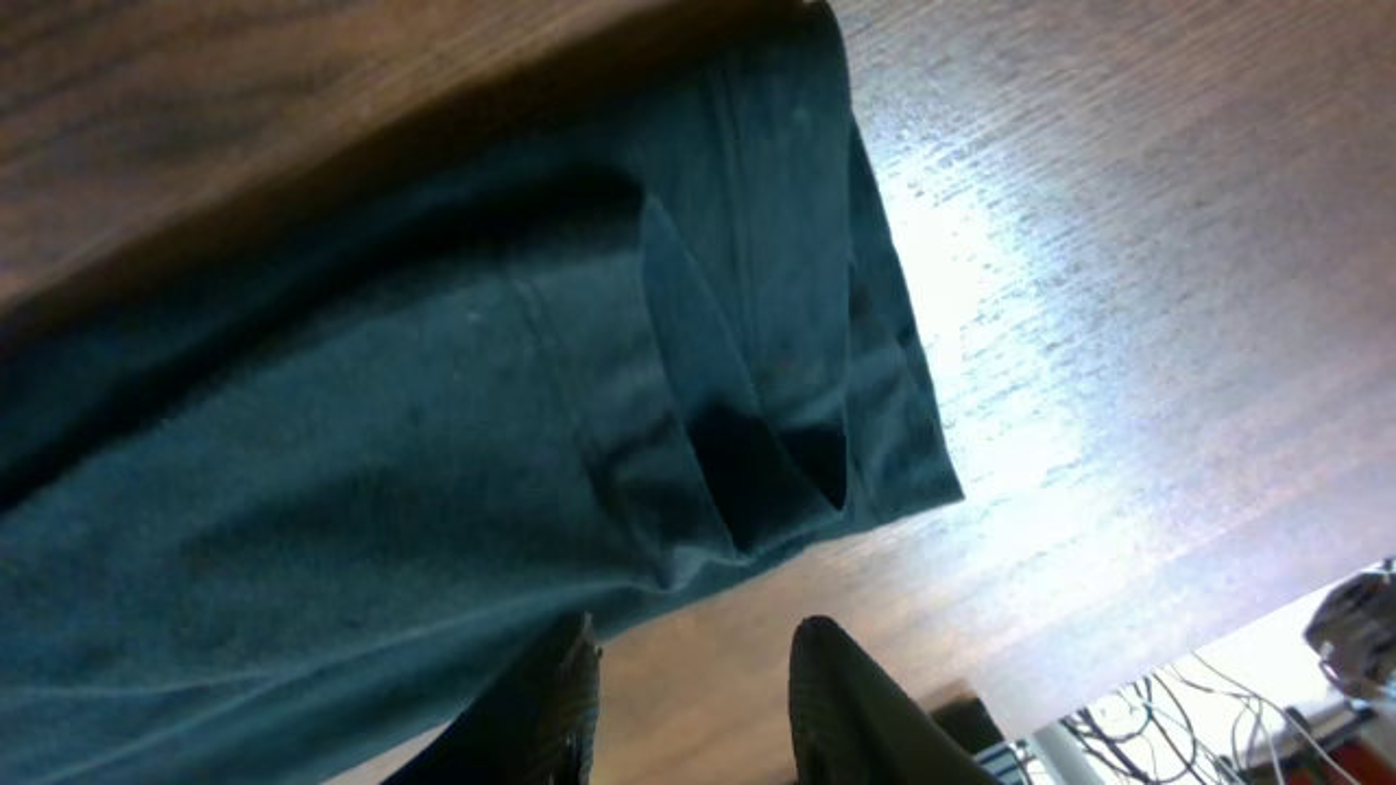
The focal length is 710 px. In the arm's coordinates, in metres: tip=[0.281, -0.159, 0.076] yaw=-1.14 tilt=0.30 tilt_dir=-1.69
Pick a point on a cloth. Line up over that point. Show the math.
Cloth: at (546, 391)
Spot straight below the gripper: (607, 368)
Offset right in the image ≈ -0.013 m
Offset up in the image ≈ -0.005 m
Image right, in the arm's axes = (cos(yaw), sin(yaw)) = (cos(-1.14), sin(-1.14)) = (0.418, -0.909)
Image up, in the arm's axes = (-sin(yaw), cos(yaw)) = (0.909, 0.418)
Move = offset right × image right + offset up × image up = -0.013 × (0.418, -0.909) + (-0.005) × (0.909, 0.418) = (-0.010, 0.010) m
Target = tip + move = (0.281, -0.159) + (-0.010, 0.010) = (0.271, -0.149) m
Distance to move = √((-0.010)² + 0.010²) = 0.014 m
Already lined up (within 0.02 m)? 0.014 < 0.02, so yes
